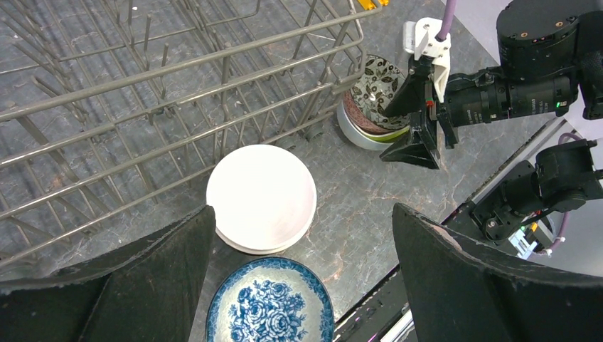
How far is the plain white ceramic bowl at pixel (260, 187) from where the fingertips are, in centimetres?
Roughly 17.3 cm.
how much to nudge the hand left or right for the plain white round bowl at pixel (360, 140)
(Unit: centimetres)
Right by 8.2 cm.
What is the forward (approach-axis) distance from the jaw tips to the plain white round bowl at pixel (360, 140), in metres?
Roughly 0.234 m.
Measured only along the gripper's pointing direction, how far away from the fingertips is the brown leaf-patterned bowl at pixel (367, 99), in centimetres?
Roughly 28.8 cm.
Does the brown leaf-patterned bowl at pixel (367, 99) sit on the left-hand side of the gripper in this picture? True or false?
False.
